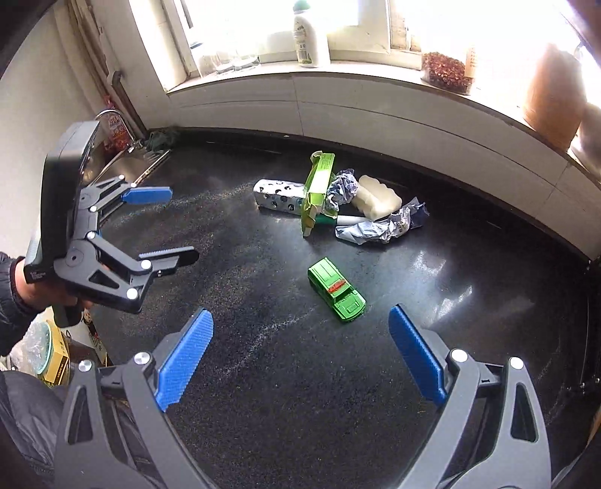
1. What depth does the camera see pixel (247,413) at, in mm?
206
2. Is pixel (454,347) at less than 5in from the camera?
No
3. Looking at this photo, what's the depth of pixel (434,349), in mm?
74
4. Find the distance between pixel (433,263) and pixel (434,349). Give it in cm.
23.3
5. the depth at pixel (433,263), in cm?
27.2
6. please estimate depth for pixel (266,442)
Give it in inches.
7.3
